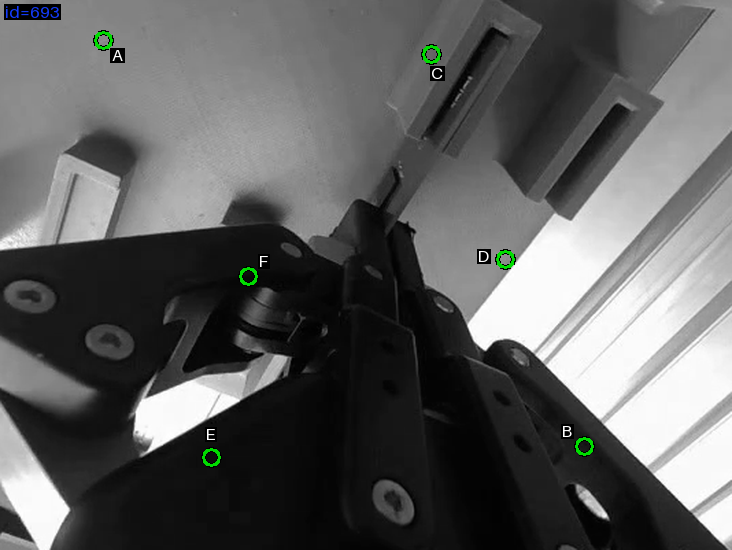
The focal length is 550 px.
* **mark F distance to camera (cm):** 10.2
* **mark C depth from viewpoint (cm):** 13.8
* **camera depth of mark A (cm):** 13.9
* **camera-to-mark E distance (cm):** 6.7
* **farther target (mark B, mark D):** mark D
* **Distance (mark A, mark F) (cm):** 8.7
